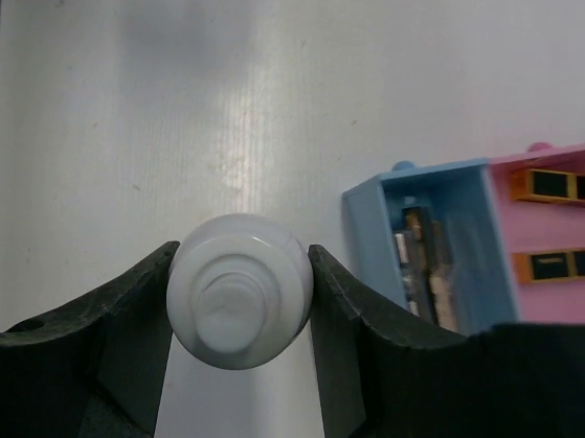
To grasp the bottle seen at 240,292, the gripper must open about 1.6 inches.
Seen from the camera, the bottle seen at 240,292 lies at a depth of 4.1 inches.
